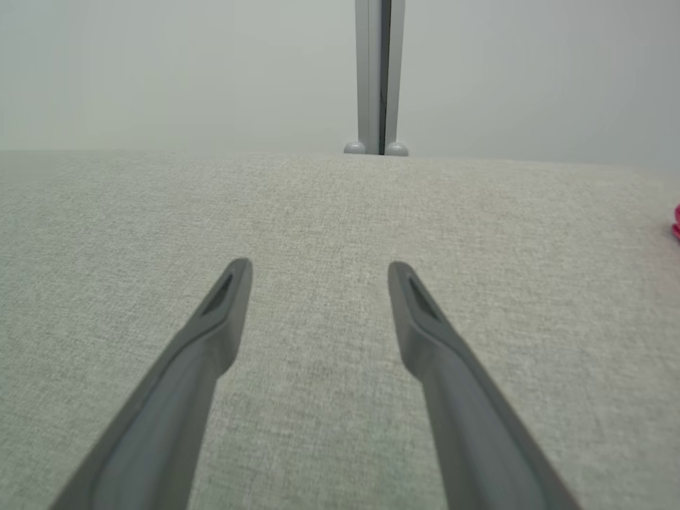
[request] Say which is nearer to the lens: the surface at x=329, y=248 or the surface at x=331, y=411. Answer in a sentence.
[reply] That would be the surface at x=331, y=411.
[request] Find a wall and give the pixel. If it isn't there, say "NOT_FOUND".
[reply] x=154, y=71
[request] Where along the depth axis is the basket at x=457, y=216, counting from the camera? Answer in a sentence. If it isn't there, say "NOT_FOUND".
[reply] NOT_FOUND
